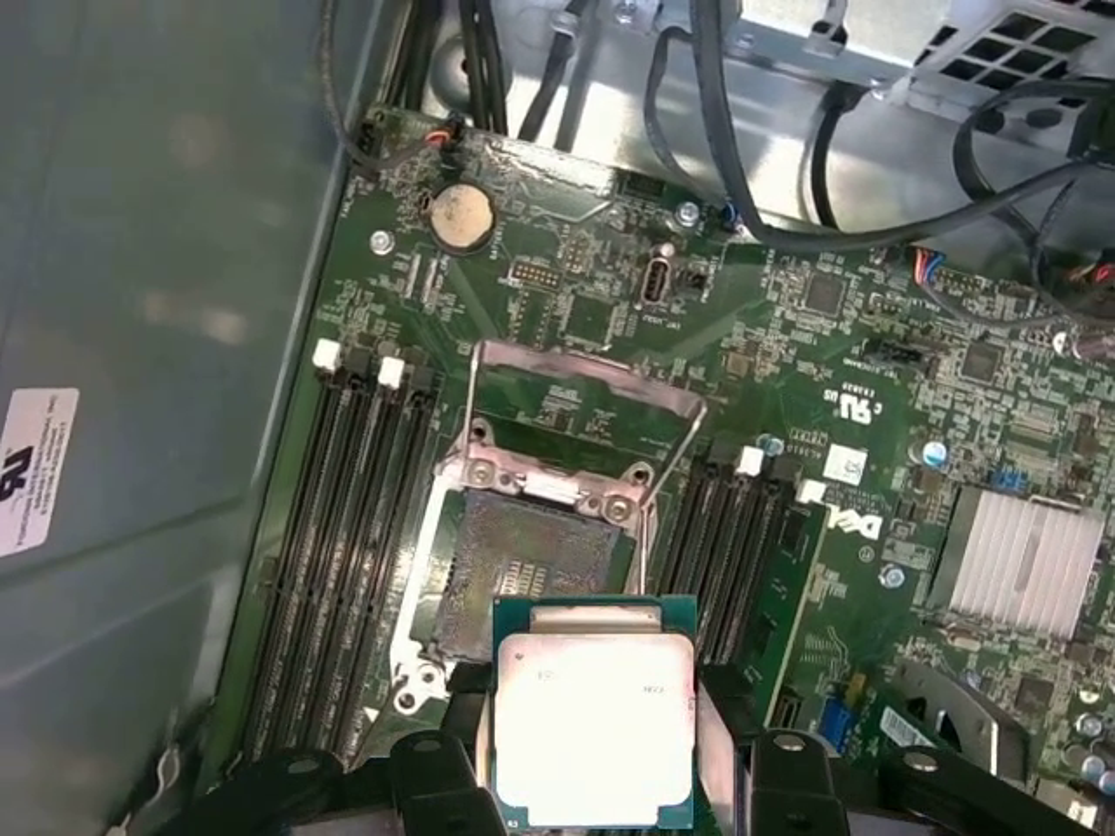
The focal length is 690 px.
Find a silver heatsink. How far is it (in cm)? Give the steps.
Pixel: (1016, 561)
Edges: (947, 541), (1088, 581)
Size in pixels = √((1088 − 947)² + (581 − 541)²) = 147 px
Actual size ≈ 4.7 cm
Distance = focal length × actual size / size in pixels = 690 × 4.7 / 147 = 22.1 cm
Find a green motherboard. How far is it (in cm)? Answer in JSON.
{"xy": [892, 417], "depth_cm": 23.5}
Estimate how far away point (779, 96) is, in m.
0.24
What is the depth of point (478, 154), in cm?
22.8
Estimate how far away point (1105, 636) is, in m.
0.24
